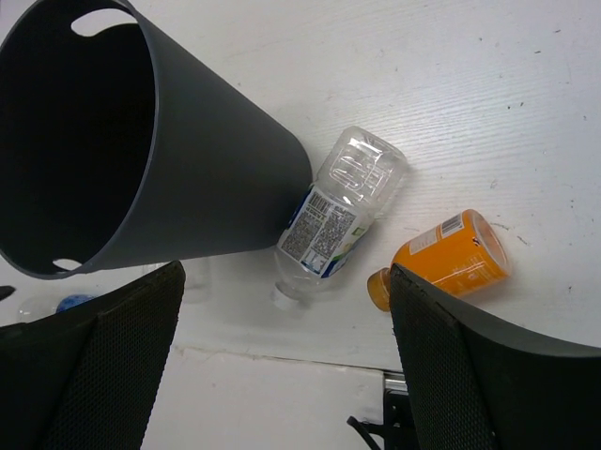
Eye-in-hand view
(1) Robot, is the orange bottle at (460,257) under 300 mm from your finger tips? Write 1 for yes and 0 for no.
Solution: 1
(2) Am I, at my fingertips, closer than 400 mm to the labelled bottle at (360,175)? Write 1 for yes and 0 for no.
Solution: 1
